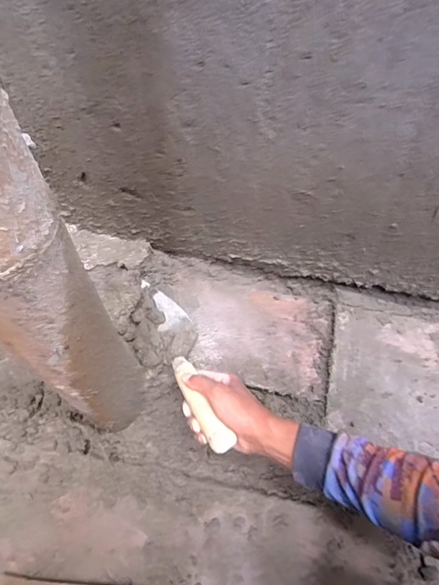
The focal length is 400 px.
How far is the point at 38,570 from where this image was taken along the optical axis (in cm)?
51.3

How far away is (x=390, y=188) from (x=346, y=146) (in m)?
0.077

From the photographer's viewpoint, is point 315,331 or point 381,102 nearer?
point 381,102

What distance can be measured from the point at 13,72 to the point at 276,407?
529 mm

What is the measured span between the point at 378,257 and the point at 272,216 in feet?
0.521

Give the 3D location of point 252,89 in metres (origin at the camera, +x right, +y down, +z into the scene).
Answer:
(0.032, -0.196, 0.385)

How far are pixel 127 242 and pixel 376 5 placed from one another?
45.3 cm

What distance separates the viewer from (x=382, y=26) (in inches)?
12.40

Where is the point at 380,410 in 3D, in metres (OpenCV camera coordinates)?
(0.224, 0.163, 0.567)

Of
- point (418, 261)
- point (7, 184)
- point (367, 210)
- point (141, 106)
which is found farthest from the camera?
point (418, 261)

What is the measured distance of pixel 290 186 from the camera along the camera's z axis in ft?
1.568

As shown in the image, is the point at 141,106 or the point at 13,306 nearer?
the point at 13,306

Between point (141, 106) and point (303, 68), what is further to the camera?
point (141, 106)

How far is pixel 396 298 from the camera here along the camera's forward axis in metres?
0.628

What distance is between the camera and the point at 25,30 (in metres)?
0.383

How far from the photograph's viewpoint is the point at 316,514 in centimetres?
51.5

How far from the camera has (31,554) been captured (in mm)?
518

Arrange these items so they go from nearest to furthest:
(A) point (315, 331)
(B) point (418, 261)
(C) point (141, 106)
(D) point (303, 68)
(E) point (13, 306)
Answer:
(E) point (13, 306) < (D) point (303, 68) < (C) point (141, 106) < (B) point (418, 261) < (A) point (315, 331)

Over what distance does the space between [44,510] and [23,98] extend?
0.507 meters

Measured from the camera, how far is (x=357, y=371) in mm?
586

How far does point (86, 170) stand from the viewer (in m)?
0.536

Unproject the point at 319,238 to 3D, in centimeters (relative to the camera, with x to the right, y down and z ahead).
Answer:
(13.5, -7.3, 54.6)

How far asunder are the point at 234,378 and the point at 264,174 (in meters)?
0.249
